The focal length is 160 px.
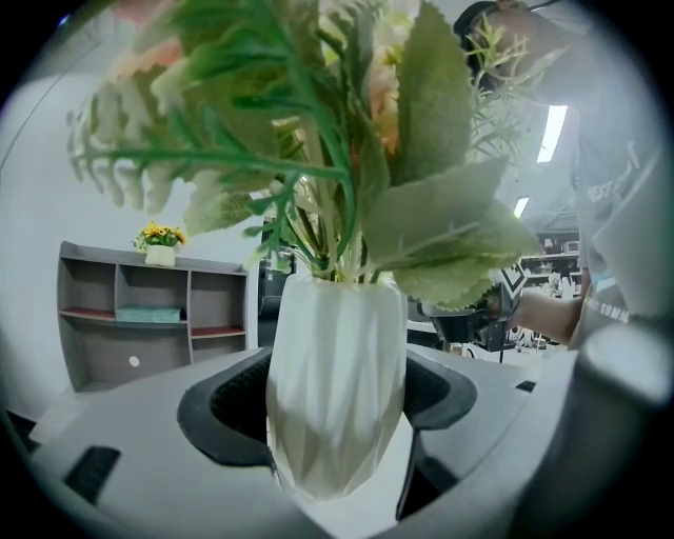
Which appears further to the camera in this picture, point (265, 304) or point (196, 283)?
point (265, 304)

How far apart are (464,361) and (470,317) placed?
235 mm

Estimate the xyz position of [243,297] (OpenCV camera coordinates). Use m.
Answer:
(-0.431, 0.127, 0.672)

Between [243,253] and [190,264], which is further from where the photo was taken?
[243,253]

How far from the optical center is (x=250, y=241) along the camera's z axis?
28.35 inches

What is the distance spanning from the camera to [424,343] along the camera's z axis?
189.4 cm

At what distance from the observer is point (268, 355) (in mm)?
87

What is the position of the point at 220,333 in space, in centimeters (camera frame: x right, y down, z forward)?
(-46.4, 25.3, 52.9)

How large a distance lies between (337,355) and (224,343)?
2.565ft

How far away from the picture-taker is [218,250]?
1.986 ft

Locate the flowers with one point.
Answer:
(347, 127)

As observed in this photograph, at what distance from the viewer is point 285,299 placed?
8.2 centimetres

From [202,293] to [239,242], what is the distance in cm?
28.2

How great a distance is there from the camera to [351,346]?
72 millimetres

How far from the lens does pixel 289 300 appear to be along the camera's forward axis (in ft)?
0.266

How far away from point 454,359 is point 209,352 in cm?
83.2

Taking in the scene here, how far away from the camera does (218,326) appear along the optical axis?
58.2 centimetres

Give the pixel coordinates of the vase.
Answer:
(338, 388)
